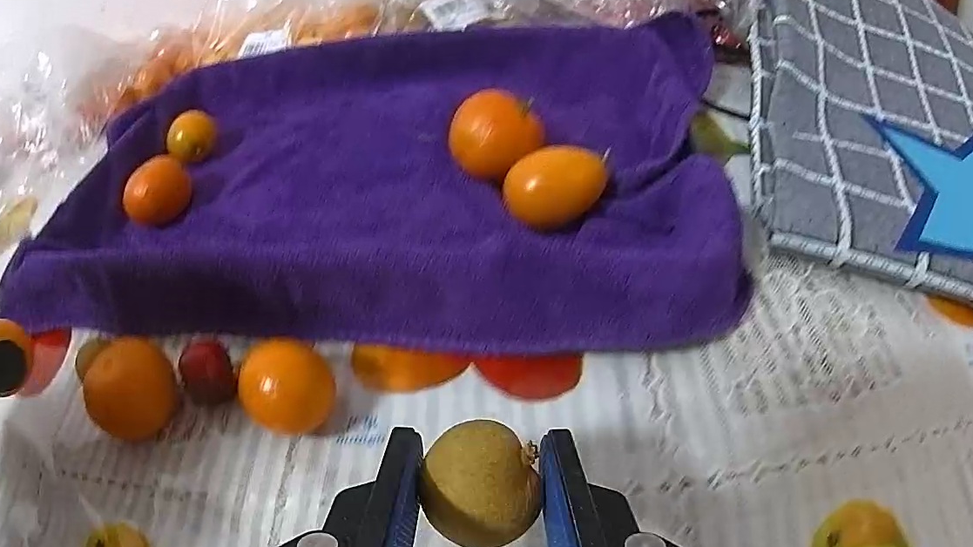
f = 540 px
Operator: To pick up the yellow-green fruit at (x=482, y=496), how wide is it across? I need it in centimetres.
Robot: 2.5 cm
Operator: Between the purple towel at (x=332, y=220) and the yellow-green fruit at (x=482, y=496), what's closest to the camera?
Robot: the yellow-green fruit
Operator: Estimate the camera's range to the grey checked cloth at (x=850, y=43). I need it in centimetres.
Robot: 25.0 cm
Operator: What's the camera depth reading for the red fruit at (x=206, y=369)? I need it in centimetres.
Robot: 17.4 cm
